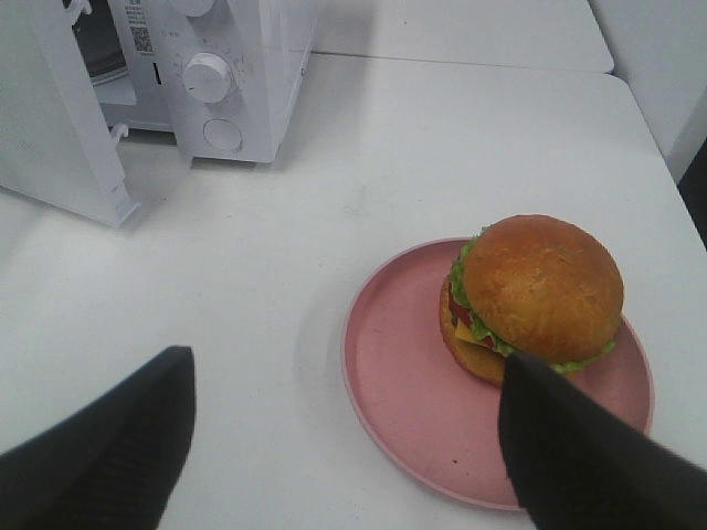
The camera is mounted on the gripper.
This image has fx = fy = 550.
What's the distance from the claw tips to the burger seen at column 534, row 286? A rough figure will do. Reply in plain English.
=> The separation between the fingertips and the burger seen at column 534, row 286 measures 9 inches.
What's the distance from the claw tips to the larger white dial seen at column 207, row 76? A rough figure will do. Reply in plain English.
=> The separation between the fingertips and the larger white dial seen at column 207, row 76 measures 15 inches.
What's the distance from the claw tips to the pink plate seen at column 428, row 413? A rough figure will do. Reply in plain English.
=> The separation between the fingertips and the pink plate seen at column 428, row 413 measures 10 inches.
